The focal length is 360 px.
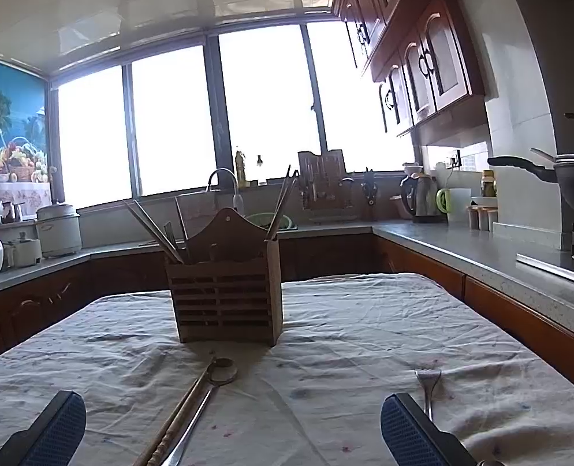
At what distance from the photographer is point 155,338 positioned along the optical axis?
1.593 ft

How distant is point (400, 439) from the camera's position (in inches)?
3.45

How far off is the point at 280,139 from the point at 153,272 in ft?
4.083

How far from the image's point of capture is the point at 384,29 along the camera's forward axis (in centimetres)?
139.4

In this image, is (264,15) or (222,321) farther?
(264,15)

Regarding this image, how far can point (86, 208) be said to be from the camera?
7.538 feet

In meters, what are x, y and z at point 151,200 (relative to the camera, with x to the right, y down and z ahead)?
(-0.896, -0.236, 2.268)

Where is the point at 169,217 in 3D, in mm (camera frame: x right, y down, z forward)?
(-755, -113, 2225)

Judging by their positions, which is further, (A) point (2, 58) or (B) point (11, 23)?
(A) point (2, 58)

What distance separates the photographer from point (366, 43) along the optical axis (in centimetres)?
172.5

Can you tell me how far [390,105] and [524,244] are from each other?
1317 millimetres

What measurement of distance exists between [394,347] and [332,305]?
0.680 ft

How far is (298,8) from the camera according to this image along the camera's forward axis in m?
2.185

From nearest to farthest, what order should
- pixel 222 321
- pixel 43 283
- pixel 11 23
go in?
pixel 222 321, pixel 43 283, pixel 11 23

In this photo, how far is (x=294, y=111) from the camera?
2348 millimetres

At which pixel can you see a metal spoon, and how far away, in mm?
(177, 454), 228 mm

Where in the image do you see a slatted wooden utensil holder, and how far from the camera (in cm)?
(226, 301), 46.5 cm

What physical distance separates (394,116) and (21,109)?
8.136 ft

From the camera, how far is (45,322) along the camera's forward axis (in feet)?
4.062

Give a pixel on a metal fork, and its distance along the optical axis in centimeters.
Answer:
(428,391), 29.2 centimeters
